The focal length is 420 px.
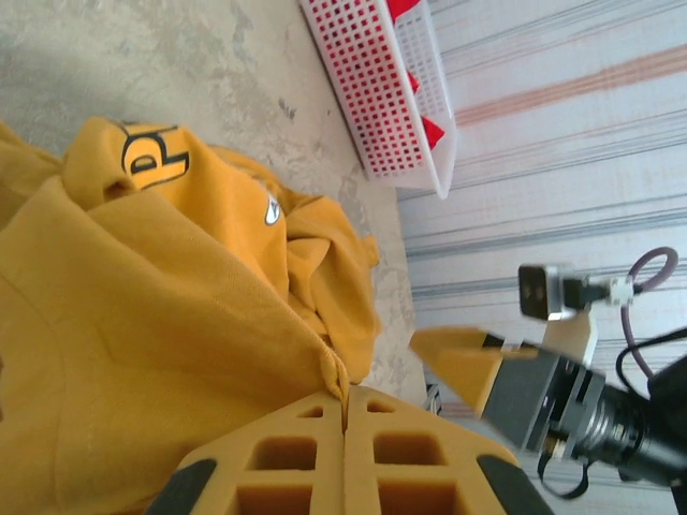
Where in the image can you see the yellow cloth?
(160,322)

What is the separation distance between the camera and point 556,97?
666 mm

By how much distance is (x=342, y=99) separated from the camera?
1.745 feet

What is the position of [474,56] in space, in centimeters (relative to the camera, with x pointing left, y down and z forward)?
(-23.3, -34.0, 71.2)

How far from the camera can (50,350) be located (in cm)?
11.6

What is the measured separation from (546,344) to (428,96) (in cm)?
53.1

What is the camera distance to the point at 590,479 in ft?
2.244

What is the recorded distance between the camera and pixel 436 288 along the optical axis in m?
0.774

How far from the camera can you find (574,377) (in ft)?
0.817

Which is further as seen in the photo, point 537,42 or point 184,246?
point 537,42

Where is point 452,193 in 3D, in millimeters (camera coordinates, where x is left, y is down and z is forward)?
(-203, -109, 748)

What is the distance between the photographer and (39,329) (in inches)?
4.59

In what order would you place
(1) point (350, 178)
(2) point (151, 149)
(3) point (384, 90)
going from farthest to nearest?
1. (1) point (350, 178)
2. (3) point (384, 90)
3. (2) point (151, 149)

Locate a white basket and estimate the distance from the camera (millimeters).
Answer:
[376,97], 506 millimeters

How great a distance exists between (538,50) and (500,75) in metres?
0.065

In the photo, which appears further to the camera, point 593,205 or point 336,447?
point 593,205

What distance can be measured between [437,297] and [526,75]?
15.96 inches

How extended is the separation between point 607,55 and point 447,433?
29.99 inches

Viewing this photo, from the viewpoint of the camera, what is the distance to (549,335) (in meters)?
0.296
